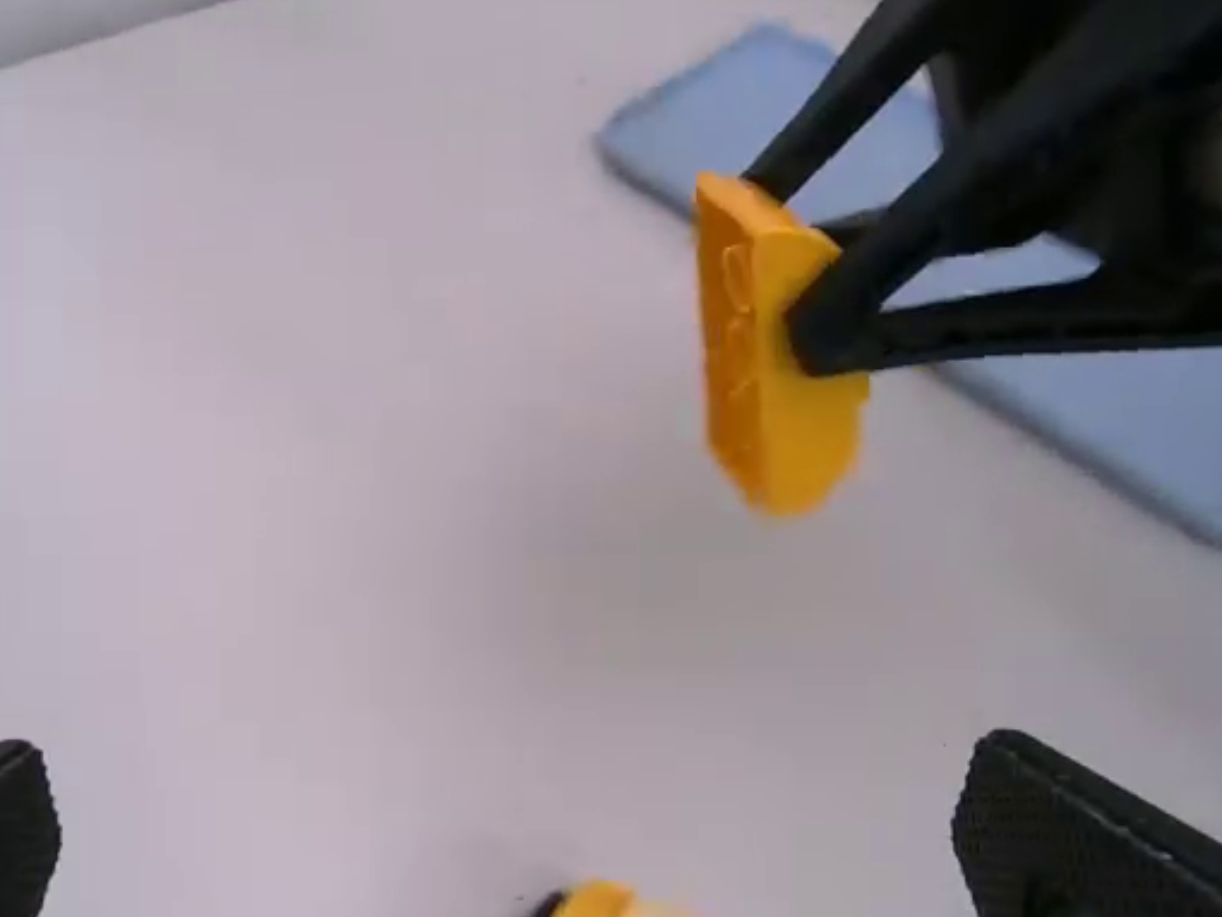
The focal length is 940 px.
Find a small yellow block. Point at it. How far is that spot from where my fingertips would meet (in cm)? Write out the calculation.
Where the fingertips would meet: at (510, 788), depth ≈ 9.5 cm
Small yellow block: at (781, 421), depth ≈ 16.5 cm
Ahead = object depth - fingertip depth = 16.5 - 9.5 = 7.0 cm
Right of the fingertips ≈ 4.8 cm
Down from the fingertips ≈ -3.9 cm
Distance = sqrt(ahead^2 + right^2 + down^2) = sqrt(7.0^2 + 4.8^2 + (-3.9)^2) = 9.3 cm
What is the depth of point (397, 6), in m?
0.563
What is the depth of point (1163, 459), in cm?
46.9
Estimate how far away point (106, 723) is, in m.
0.249
